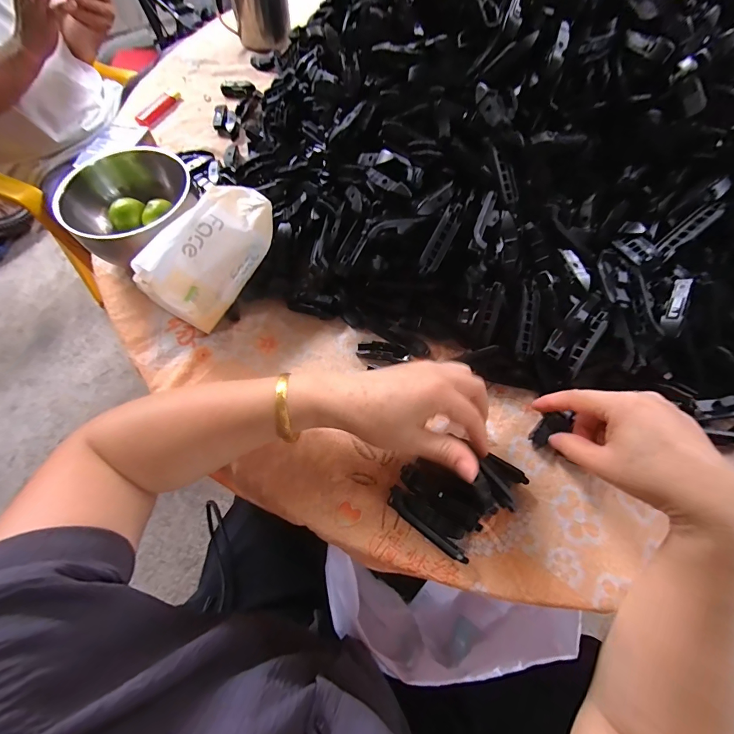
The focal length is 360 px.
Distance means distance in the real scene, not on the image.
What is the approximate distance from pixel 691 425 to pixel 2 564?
1.433 feet

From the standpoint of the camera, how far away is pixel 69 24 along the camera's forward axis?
933mm

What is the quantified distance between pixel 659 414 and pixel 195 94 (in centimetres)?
73.0

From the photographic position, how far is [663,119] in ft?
1.08

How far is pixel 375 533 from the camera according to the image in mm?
288

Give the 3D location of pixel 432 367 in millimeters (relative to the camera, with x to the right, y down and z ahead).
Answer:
(49, 1, 265)

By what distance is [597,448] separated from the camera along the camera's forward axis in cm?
26.5

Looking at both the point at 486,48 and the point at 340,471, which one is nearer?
the point at 340,471

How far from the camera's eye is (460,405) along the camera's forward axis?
253 millimetres

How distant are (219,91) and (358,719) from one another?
0.80 meters

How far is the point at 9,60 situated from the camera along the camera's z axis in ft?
2.46

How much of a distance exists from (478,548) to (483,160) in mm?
347

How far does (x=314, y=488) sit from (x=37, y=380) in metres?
1.24

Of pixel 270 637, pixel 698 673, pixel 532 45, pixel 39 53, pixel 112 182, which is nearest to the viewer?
pixel 698 673

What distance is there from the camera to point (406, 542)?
0.940 ft

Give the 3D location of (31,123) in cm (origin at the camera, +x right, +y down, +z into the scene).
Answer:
(-82.7, -59.8, 87.4)

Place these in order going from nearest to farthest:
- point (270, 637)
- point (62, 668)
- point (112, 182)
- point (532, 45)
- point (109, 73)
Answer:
point (62, 668) → point (532, 45) → point (112, 182) → point (270, 637) → point (109, 73)

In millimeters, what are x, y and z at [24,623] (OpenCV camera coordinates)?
(-172, 129, 179)

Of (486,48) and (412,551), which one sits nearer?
(412,551)

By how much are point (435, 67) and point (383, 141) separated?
9.6 centimetres

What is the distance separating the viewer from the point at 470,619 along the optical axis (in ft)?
1.81

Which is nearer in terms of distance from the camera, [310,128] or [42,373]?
[310,128]

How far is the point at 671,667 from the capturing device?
23.6cm
